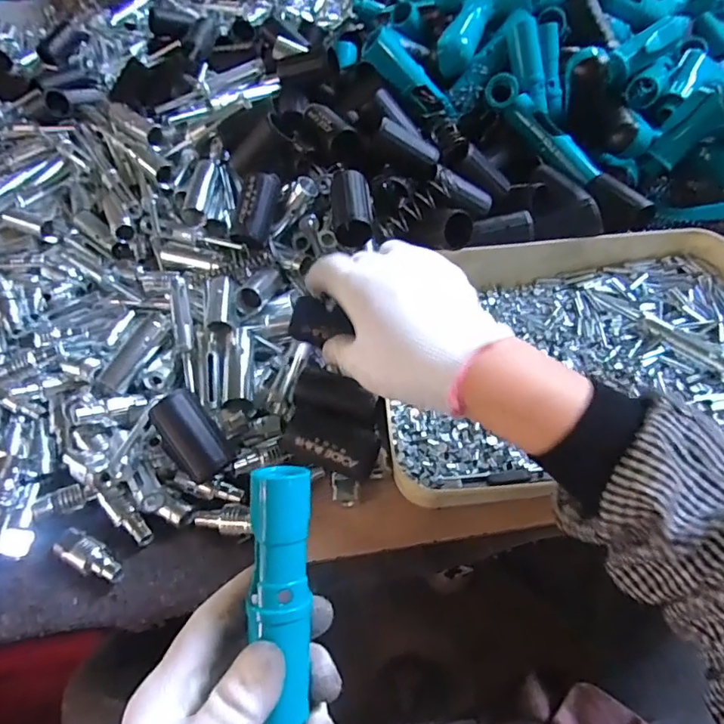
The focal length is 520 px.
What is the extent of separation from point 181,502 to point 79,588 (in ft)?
0.27

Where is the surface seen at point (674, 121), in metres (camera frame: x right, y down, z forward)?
(0.309, -0.238, 0.518)

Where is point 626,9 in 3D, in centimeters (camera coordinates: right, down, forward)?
(34.5, -46.0, 68.3)

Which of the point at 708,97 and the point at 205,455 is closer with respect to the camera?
the point at 205,455

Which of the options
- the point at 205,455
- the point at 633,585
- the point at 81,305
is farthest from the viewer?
the point at 81,305

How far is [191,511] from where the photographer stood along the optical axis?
369 mm

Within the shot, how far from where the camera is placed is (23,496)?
0.38 metres

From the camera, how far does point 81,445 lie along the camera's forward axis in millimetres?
401

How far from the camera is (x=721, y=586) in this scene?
237mm

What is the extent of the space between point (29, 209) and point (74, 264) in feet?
0.41

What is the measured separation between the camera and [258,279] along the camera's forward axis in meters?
0.46

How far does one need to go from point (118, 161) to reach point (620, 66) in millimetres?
540

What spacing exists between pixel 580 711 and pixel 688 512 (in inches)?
13.03

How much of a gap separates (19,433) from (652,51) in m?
0.68

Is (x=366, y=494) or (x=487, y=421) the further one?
(x=366, y=494)

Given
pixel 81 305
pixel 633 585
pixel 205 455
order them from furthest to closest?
1. pixel 81 305
2. pixel 205 455
3. pixel 633 585

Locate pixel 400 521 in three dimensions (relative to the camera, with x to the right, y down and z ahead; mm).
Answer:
(27, 112, 370)

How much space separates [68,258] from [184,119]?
0.618 ft

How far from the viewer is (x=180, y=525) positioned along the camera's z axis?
0.36 m

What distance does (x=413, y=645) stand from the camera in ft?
2.86

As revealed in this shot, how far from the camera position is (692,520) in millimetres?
240

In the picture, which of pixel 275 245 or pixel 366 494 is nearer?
pixel 366 494

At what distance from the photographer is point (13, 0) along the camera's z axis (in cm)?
95.9
